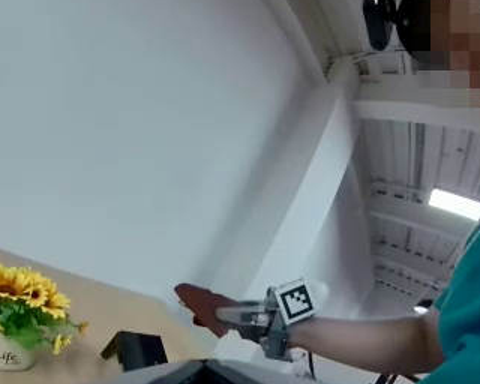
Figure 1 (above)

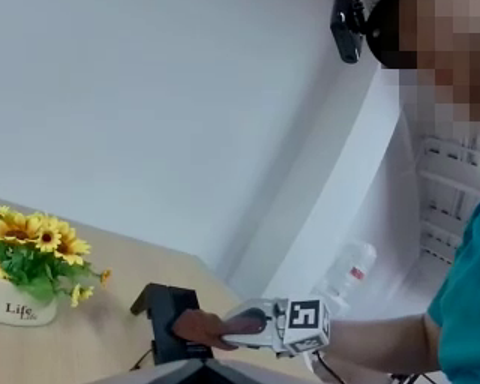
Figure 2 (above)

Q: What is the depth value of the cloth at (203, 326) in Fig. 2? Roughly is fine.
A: Roughly 35 cm from the viewpoint.
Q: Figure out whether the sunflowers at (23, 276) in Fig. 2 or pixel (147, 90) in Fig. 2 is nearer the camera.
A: The sunflowers at (23, 276) in Fig. 2 sits closer.
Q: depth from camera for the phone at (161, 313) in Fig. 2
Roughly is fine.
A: It's about 34 cm away.
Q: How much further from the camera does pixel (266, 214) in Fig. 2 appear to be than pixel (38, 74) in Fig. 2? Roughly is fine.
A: Around 74 cm, I think.
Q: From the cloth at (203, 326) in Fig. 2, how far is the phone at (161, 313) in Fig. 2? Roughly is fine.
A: About 8 cm apart.
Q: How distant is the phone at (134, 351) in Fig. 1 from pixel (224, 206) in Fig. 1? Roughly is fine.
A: Close to 94 cm.
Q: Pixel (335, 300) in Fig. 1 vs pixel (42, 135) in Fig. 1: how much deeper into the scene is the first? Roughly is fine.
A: Depth difference is 256 cm.
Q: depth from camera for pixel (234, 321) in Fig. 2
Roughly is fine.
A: Close to 37 cm.
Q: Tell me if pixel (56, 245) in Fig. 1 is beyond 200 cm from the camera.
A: No.
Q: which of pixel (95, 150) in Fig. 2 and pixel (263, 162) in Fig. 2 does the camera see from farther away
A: I think pixel (263, 162) in Fig. 2.
